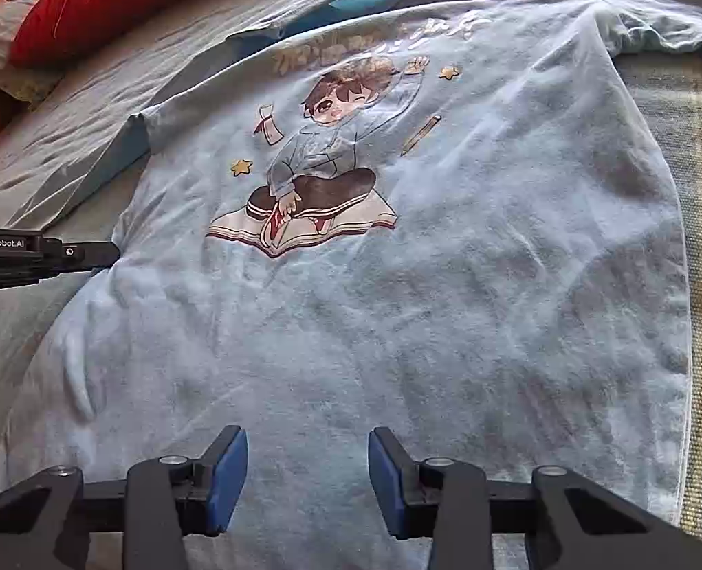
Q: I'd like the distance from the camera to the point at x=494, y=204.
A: 7.9 in
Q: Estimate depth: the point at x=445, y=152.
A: 9.2 in
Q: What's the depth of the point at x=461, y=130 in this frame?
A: 9.3 in
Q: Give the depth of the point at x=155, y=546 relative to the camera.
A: 2.4 in
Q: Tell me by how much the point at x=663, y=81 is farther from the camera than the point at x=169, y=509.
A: 5.0 in
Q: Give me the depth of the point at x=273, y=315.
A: 9.0 in
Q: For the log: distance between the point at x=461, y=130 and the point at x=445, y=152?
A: 0.6 in
